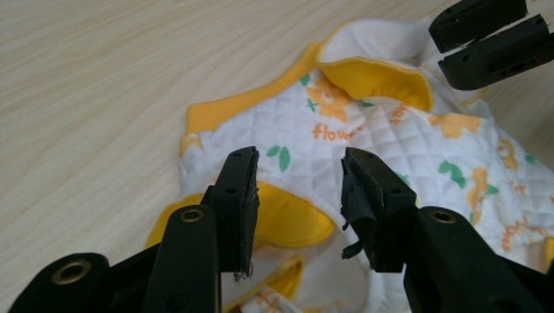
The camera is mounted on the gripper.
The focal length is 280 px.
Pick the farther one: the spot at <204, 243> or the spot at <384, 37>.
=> The spot at <384, 37>.
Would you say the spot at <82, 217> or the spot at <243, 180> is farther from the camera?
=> The spot at <82, 217>.
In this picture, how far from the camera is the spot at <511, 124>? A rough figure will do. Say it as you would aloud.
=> Two hundred one millimetres.
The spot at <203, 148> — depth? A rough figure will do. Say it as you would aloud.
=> One hundred thirty-five millimetres.
